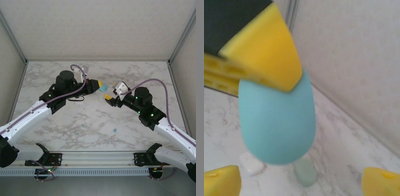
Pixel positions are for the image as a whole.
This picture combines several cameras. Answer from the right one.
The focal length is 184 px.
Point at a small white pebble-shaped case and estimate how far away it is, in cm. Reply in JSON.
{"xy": [251, 163], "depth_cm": 39.3}
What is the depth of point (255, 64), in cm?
7.9
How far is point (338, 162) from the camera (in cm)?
47.9
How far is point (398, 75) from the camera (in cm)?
52.5
